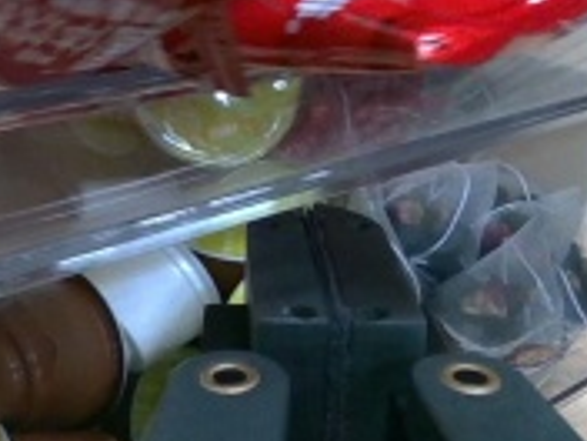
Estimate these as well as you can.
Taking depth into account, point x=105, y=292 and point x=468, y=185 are 0.145 m apart.
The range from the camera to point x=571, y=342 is 0.261 m.
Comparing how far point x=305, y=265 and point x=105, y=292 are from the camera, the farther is point x=105, y=292.
